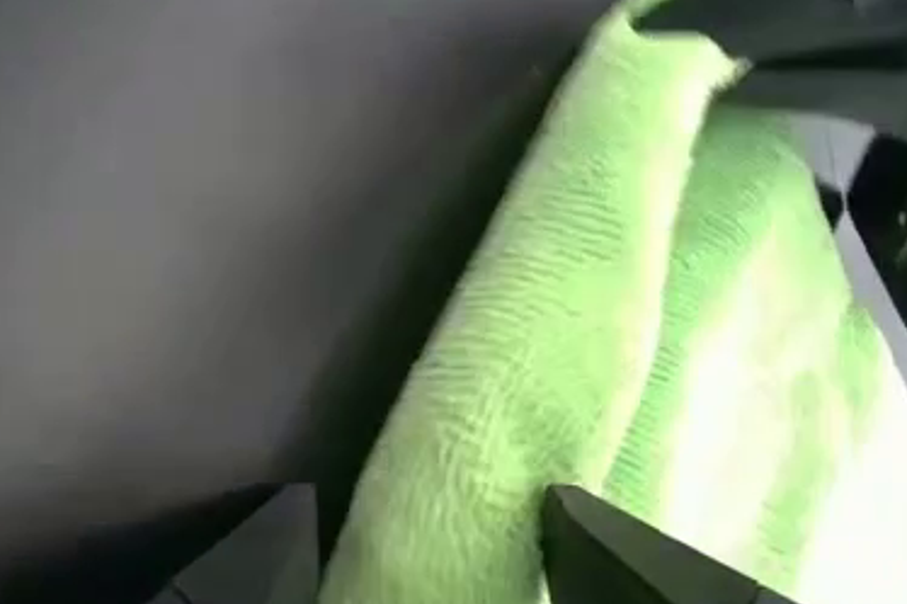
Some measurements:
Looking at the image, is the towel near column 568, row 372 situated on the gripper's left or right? From the hand's current position, the towel near column 568, row 372 is to the right.
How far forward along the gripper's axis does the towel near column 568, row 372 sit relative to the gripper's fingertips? The gripper's remaining advance to be level with the towel near column 568, row 372 is 1.1cm.
